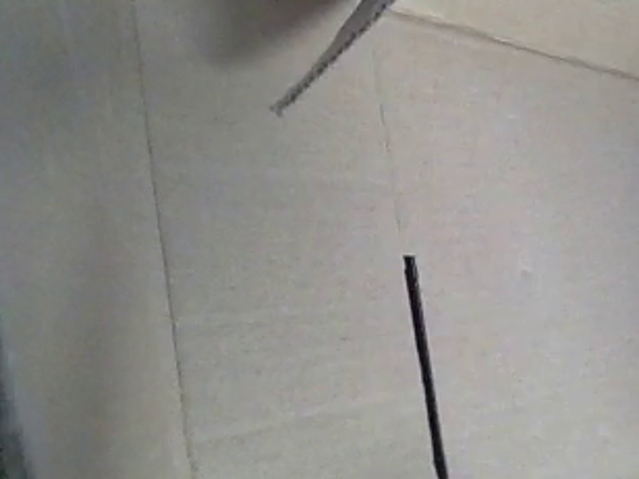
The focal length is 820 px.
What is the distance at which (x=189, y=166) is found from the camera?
16.4 cm

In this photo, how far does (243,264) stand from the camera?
0.17 metres

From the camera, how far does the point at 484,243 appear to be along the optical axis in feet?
0.71

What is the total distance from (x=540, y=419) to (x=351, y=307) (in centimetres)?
7.6

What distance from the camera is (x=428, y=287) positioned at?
0.668 feet

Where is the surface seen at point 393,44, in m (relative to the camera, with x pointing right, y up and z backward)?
(0.018, 0.048, -0.201)

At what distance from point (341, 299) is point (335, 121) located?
4.1cm

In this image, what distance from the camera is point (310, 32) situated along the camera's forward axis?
0.18 meters

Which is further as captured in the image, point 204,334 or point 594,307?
point 594,307

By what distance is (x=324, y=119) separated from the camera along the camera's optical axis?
18.5 centimetres

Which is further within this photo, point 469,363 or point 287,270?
point 469,363

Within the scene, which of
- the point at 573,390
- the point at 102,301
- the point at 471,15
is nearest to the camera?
the point at 102,301

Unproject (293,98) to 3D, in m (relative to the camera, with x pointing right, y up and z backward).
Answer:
(-0.005, 0.030, -0.180)

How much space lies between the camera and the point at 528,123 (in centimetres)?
23.2

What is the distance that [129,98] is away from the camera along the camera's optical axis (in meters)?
0.15

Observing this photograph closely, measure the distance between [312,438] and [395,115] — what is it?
0.261 feet

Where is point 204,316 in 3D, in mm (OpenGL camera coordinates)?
(-23, -15, -166)

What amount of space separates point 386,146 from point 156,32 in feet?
0.21

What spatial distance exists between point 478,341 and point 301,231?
64 millimetres

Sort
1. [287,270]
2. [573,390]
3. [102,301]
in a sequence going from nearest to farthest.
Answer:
[102,301]
[287,270]
[573,390]

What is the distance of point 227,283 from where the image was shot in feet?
0.55

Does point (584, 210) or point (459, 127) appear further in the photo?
point (584, 210)

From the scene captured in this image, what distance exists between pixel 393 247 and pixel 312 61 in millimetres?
48
